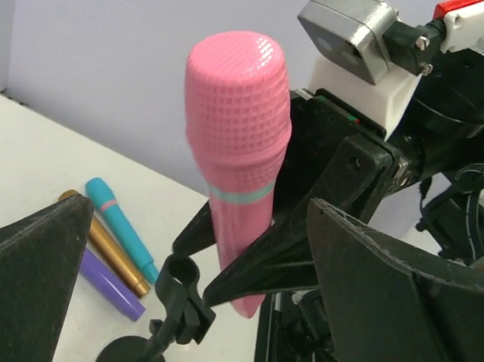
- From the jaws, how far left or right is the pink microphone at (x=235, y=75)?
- 1.3 centimeters to the right.
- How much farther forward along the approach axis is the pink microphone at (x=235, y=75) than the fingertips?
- 2.1 centimeters.
